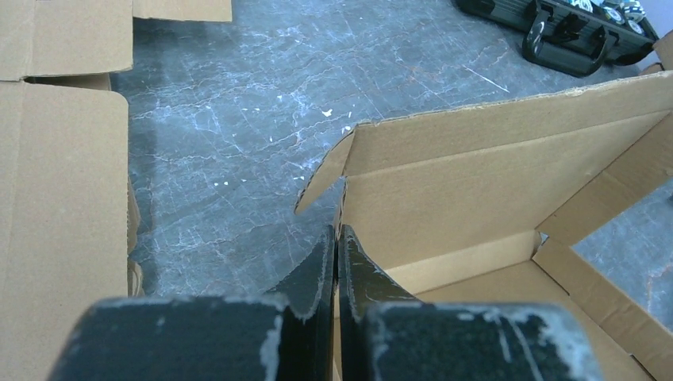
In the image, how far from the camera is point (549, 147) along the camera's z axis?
166 millimetres

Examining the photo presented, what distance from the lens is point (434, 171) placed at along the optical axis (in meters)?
0.146

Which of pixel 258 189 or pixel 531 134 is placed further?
pixel 258 189

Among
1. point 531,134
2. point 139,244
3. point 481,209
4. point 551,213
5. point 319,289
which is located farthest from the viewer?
point 551,213

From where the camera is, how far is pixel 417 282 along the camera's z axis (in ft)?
0.837

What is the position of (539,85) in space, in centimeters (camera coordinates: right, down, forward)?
(26.7, -14.4, 46.0)

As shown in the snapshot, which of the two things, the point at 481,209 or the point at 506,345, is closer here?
the point at 506,345

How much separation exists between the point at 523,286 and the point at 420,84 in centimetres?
23.2

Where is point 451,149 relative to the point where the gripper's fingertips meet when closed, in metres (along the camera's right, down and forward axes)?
(0.046, -0.035, -0.013)

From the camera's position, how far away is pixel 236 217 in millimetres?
255

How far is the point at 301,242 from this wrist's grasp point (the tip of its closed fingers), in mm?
118

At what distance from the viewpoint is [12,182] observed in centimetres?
18.7

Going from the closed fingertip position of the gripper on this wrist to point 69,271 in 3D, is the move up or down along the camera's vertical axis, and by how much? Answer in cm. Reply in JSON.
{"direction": "down", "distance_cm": 2.4}

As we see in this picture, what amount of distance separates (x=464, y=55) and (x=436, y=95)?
9.6 centimetres

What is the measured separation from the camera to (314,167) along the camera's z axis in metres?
0.294

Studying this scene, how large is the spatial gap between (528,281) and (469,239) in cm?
8.3

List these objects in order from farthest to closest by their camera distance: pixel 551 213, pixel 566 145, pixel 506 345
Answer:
pixel 551 213
pixel 566 145
pixel 506 345

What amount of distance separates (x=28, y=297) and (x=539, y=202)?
0.299 metres

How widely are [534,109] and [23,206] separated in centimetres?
25.7

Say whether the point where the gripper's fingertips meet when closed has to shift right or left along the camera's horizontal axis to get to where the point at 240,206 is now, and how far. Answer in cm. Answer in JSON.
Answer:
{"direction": "left", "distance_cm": 7.5}

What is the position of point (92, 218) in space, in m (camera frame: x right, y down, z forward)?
(-0.138, 0.015, 0.188)

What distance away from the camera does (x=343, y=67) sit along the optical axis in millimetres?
357

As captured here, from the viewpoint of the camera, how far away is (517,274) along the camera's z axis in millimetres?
280

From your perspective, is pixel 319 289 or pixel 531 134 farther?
pixel 531 134

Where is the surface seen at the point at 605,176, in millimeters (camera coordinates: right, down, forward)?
(168, -10, 216)

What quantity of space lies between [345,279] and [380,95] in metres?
0.295

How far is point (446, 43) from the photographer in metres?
0.433
